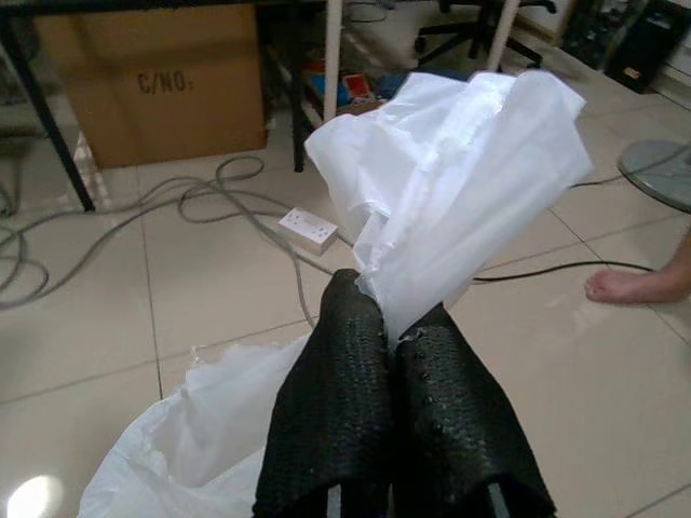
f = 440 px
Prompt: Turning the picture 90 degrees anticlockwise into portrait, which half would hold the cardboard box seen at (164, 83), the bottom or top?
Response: Bottom

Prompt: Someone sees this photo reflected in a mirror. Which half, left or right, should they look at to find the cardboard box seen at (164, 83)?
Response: Right

